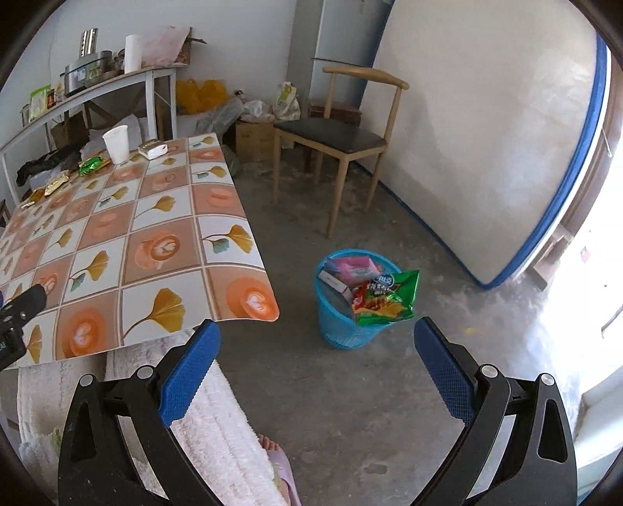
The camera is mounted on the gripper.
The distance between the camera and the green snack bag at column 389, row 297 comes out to 0.55 m.
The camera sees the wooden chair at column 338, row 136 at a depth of 0.86 m.
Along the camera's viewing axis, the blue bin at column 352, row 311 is 0.55 m out.
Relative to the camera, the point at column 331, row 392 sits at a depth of 0.58 m.
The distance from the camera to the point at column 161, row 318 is 0.18 m.
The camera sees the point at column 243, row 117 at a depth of 1.32 m.
